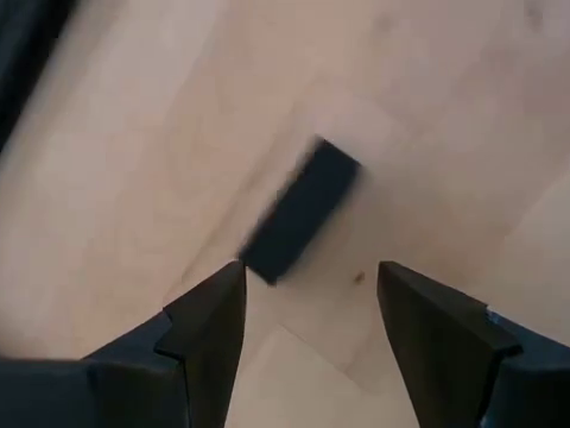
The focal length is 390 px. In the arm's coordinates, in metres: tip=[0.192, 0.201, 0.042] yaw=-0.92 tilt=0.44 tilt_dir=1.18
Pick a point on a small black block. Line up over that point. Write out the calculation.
Small black block: at (301, 212)
Spot straight below the gripper: (333, 268)
Gap right in the picture ≈ -0.010 m
Gap up in the picture ≈ 0.023 m
Picture right, in the arm's axes = (cos(yaw), sin(yaw)) = (cos(-0.92), sin(-0.92)) = (0.606, -0.796)
Picture up, in the arm's axes = (-sin(yaw), cos(yaw)) = (0.796, 0.606)
Move = gap right × picture right + gap up × picture up = -0.010 × (0.606, -0.796) + 0.023 × (0.796, 0.606) = (0.012, 0.022) m
Target = tip + move = (0.192, 0.201) + (0.012, 0.022) = (0.204, 0.223) m
Distance to move = √(0.012² + 0.022²) = 0.025 m
Lined up before the move (within 0.02 m)? 0.025 ≥ 0.02, so no
